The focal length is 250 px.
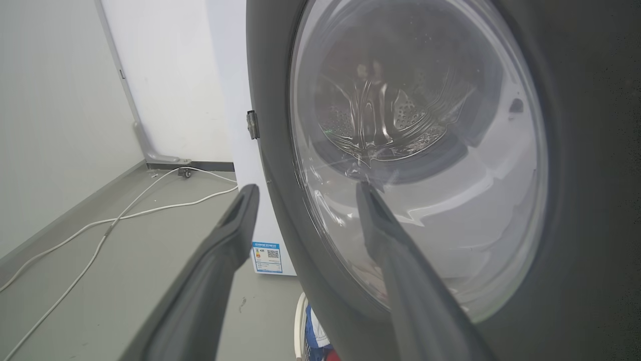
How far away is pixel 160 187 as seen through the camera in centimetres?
109.3

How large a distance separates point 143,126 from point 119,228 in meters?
0.497

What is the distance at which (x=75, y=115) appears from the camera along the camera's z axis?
2.713ft

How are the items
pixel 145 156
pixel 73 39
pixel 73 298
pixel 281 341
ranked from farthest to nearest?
1. pixel 145 156
2. pixel 73 39
3. pixel 73 298
4. pixel 281 341

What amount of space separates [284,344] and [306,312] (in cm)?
16.7

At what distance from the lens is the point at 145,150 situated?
1154 mm

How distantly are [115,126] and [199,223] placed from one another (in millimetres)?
565

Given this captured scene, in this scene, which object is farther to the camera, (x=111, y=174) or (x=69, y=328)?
(x=111, y=174)

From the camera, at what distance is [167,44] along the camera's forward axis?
0.937 meters

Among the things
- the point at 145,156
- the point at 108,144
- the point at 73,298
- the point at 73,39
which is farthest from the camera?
the point at 145,156

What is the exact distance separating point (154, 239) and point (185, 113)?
1.812ft

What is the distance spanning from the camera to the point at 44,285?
0.660 metres

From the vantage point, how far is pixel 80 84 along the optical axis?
837mm

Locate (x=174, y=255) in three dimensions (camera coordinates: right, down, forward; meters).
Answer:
(-0.448, 0.256, 0.760)

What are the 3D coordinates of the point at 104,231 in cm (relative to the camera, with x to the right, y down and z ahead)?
(-75.6, 20.7, 85.0)

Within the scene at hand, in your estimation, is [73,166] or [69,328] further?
[73,166]

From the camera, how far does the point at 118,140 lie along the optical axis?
1014 mm

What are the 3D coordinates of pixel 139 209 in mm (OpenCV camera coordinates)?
(-705, 142, 963)

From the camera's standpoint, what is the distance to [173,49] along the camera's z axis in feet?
3.104

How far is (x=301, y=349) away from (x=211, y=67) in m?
0.988

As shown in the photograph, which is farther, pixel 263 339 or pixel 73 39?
pixel 73 39

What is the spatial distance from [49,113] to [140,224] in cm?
45.6

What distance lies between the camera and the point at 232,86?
16.02 inches
